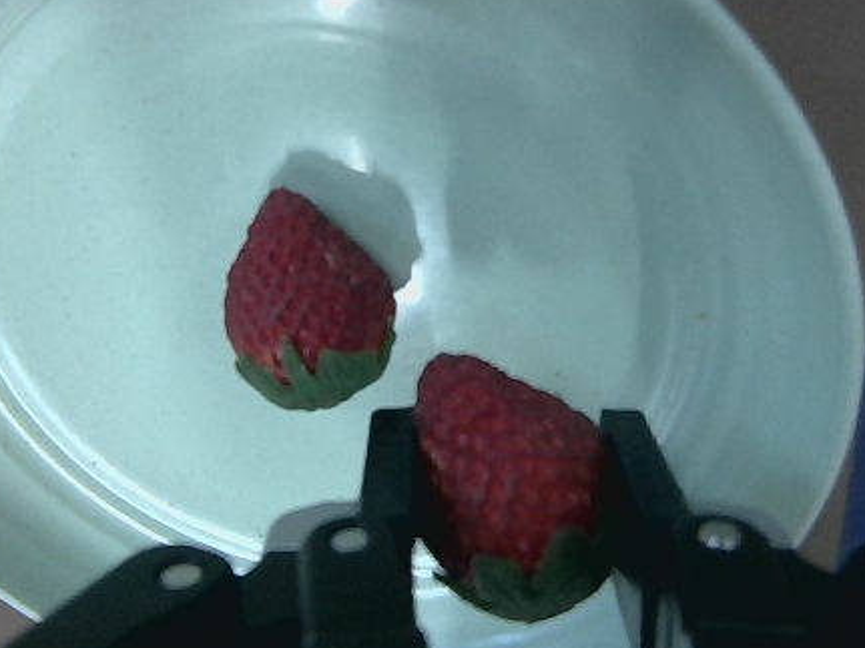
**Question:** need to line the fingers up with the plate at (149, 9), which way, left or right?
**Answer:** left

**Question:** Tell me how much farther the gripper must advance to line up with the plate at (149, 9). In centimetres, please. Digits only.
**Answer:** 1.8

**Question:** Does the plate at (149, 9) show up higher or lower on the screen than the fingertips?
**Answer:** higher

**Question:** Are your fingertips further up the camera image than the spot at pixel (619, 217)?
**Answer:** no

